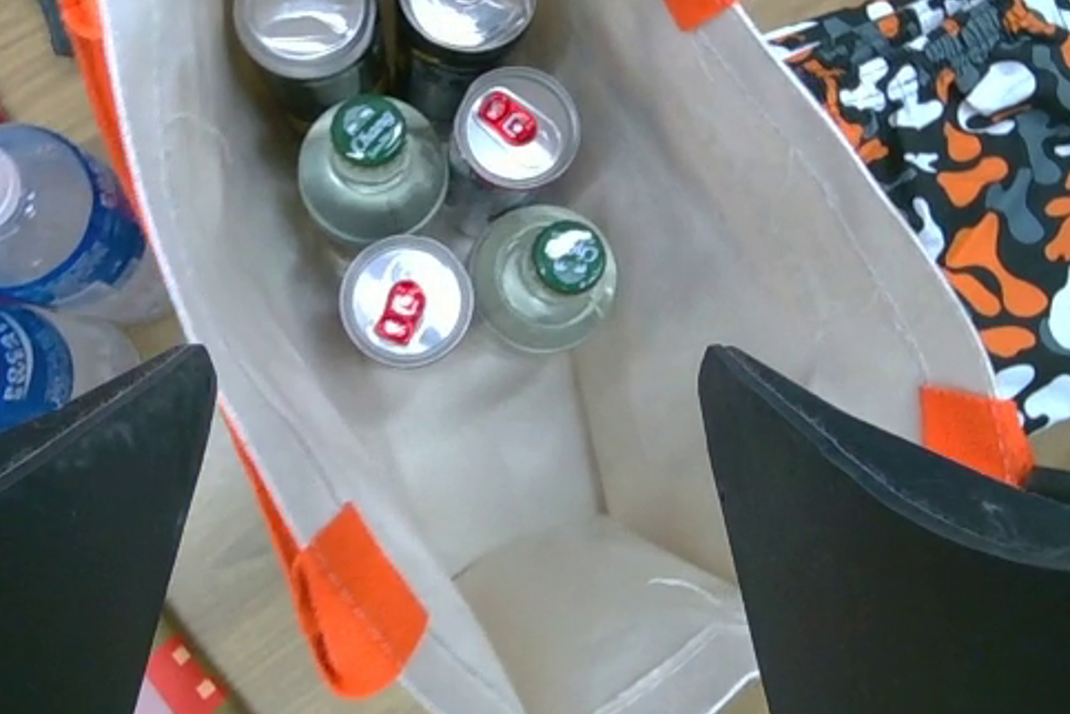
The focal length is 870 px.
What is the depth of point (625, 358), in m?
0.436
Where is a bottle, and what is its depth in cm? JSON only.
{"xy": [25, 216], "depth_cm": 28.6}
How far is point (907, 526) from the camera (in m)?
0.075
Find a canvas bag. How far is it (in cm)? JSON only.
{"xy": [497, 519], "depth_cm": 45.9}
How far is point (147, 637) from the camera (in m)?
0.122
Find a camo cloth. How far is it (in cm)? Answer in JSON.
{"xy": [1004, 94], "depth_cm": 50.0}
